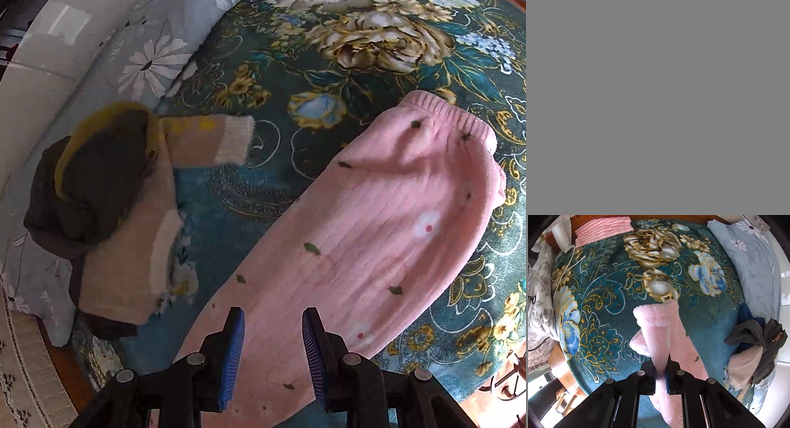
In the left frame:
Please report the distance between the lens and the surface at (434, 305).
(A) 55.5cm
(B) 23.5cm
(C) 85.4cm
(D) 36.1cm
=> (B)
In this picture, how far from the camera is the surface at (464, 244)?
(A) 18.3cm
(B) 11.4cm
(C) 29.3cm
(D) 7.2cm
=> (A)
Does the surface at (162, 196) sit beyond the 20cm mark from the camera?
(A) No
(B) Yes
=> (B)
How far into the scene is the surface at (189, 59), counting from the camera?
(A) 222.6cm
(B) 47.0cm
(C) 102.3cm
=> (B)
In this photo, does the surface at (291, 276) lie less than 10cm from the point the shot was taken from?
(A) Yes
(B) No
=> (B)
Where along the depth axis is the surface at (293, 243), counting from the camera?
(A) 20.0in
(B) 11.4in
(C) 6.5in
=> (B)
